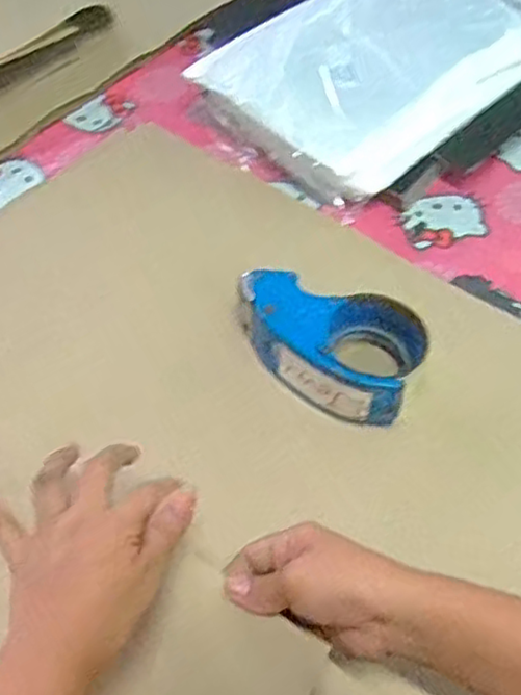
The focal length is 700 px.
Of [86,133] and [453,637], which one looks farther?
[86,133]

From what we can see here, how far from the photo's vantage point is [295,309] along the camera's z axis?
21.28 inches

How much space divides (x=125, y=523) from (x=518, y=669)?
22.0 centimetres

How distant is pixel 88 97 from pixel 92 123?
0.06 m

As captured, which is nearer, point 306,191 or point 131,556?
point 131,556

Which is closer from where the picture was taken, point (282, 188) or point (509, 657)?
point (509, 657)

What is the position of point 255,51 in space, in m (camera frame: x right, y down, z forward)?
(-0.005, -0.308, 0.739)

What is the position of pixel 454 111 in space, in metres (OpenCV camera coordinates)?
(0.199, -0.241, 0.724)

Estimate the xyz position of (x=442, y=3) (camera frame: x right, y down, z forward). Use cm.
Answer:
(20.2, -38.1, 78.8)

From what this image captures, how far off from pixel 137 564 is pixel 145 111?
1.824 ft

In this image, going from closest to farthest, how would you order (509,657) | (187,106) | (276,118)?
1. (509,657)
2. (276,118)
3. (187,106)

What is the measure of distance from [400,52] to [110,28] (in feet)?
1.13

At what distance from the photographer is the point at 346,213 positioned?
669 mm

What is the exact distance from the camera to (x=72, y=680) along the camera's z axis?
31.9cm

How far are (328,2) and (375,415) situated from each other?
1.672ft

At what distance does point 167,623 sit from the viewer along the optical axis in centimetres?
40.2

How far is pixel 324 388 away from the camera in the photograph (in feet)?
1.72

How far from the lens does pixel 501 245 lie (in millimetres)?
664

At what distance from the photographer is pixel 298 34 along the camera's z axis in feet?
2.51

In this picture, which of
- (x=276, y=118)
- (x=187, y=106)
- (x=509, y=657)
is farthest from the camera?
(x=187, y=106)

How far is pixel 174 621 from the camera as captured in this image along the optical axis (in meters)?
0.40

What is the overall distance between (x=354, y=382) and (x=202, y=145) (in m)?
0.35

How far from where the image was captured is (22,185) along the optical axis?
715 millimetres
